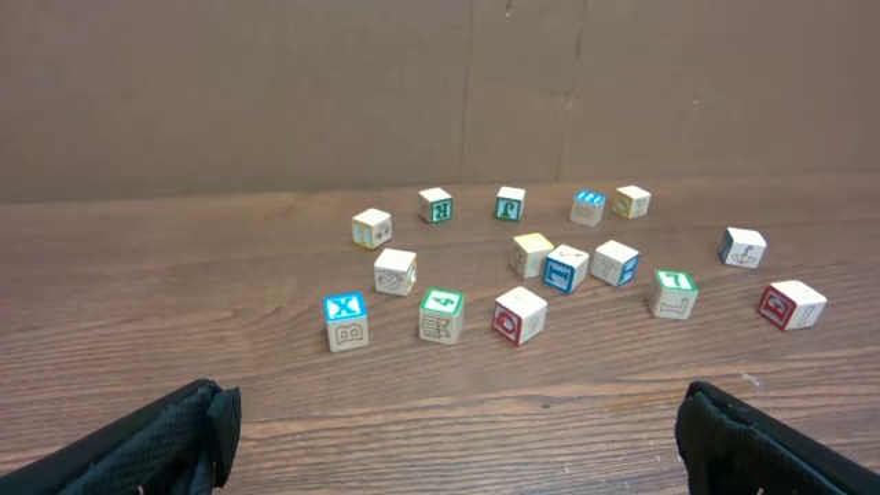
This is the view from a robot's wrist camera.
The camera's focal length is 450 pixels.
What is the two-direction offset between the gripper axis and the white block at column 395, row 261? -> left: 41 millimeters, down: 115 millimeters
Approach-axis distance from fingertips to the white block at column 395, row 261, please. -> 284 millimeters
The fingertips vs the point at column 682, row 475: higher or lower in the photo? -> higher
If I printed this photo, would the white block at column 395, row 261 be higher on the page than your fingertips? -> yes
